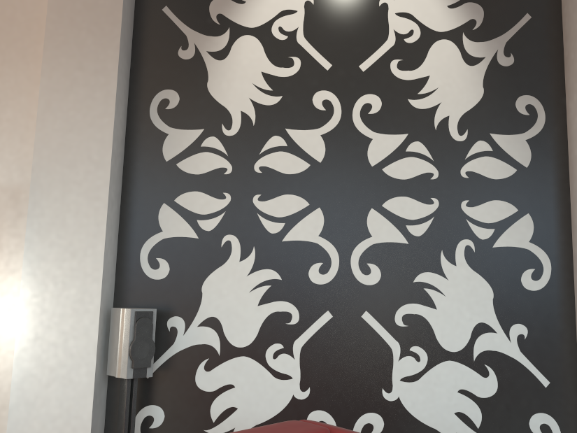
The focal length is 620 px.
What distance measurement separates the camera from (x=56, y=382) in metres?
3.04

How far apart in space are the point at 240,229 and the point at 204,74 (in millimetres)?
889

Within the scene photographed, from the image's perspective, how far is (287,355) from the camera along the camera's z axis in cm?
321

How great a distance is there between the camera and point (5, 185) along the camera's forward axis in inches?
133

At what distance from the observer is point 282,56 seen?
135 inches

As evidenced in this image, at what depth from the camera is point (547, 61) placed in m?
3.36

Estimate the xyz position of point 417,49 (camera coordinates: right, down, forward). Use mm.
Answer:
(714, -928, 3394)

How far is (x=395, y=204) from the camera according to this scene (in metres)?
3.29

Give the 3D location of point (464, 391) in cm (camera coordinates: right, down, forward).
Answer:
(89, 89, 316)

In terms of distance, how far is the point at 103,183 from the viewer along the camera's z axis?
316cm

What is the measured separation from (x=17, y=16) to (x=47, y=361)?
6.28ft

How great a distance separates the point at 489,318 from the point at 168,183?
6.02ft

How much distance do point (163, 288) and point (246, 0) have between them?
5.44 feet

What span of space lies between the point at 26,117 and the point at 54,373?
1.38 m

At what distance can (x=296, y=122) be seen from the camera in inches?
133

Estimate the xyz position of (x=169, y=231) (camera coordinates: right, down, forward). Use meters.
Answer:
(-0.63, 0.08, 3.32)

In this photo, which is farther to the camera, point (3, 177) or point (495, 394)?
point (3, 177)

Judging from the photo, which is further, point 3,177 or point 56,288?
point 3,177

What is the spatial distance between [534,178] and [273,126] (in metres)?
1.43

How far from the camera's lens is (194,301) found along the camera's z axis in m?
3.26
